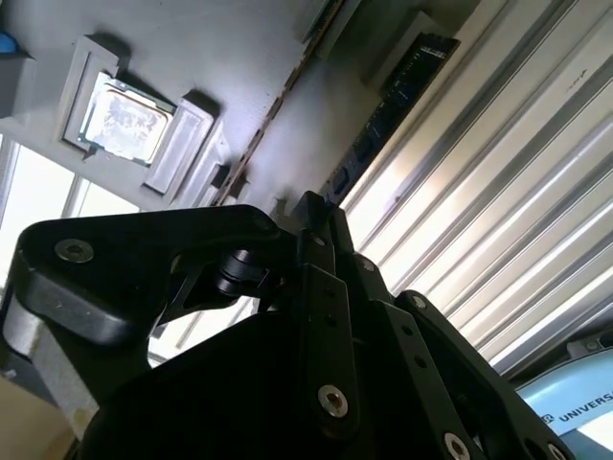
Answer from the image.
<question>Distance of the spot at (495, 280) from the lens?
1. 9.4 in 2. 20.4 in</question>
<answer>1.</answer>
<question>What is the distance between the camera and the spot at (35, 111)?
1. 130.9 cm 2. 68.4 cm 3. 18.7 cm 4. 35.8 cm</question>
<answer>3.</answer>
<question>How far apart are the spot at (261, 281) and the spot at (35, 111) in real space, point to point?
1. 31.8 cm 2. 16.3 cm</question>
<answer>2.</answer>
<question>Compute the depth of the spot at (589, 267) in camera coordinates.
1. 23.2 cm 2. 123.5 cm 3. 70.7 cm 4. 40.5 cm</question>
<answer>1.</answer>
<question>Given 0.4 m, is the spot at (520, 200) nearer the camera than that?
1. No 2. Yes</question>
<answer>2.</answer>
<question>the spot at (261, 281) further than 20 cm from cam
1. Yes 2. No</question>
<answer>2.</answer>
